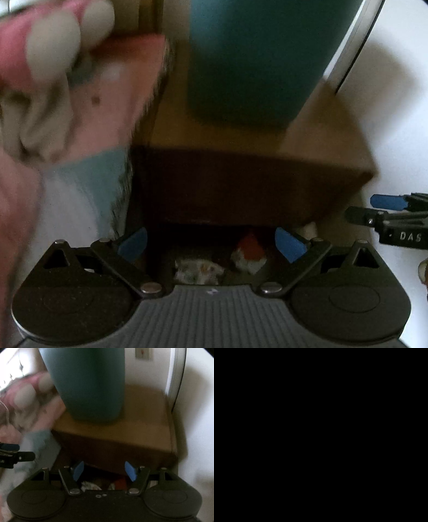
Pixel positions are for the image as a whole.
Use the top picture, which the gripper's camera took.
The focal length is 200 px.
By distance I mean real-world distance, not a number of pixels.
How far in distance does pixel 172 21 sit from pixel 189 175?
0.418 m

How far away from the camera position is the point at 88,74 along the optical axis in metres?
0.298

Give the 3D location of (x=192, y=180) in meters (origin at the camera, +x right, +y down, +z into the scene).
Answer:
(-0.038, 0.011, 0.352)

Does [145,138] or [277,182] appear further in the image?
[277,182]

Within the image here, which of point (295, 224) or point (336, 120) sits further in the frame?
point (295, 224)

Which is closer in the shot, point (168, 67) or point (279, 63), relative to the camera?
point (279, 63)

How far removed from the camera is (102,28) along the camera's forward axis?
9.78 inches

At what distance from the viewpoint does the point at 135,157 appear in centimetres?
28.9

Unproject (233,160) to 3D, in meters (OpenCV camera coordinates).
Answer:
(0.030, -0.021, 0.306)

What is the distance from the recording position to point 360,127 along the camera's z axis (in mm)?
436

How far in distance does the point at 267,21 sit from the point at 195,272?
59.6 cm

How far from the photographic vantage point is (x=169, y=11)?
385 millimetres

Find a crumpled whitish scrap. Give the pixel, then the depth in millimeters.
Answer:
(198, 271), 541 millimeters

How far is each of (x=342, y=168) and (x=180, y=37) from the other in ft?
1.642

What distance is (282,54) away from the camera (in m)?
0.195

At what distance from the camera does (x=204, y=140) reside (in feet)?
0.943

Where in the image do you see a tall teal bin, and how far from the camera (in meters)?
(257, 56), 0.202 meters

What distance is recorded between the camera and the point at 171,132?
0.287m

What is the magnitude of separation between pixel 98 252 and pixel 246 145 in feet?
0.831
